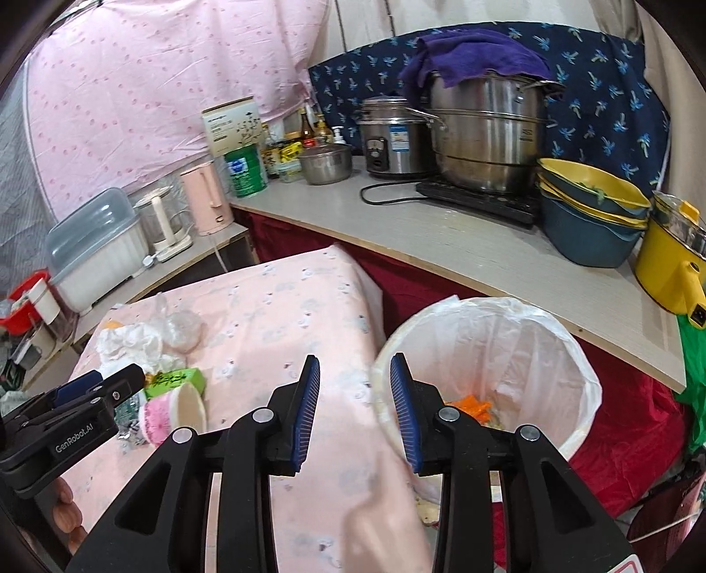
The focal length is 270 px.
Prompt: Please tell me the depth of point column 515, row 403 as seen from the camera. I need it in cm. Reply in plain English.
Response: 35 centimetres from the camera.

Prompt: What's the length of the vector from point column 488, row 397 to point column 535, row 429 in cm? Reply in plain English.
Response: 39 centimetres

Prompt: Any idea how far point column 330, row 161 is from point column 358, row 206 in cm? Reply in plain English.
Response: approx 28 centimetres

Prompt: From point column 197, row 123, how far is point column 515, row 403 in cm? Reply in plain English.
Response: Roughly 129 centimetres in a straight line.

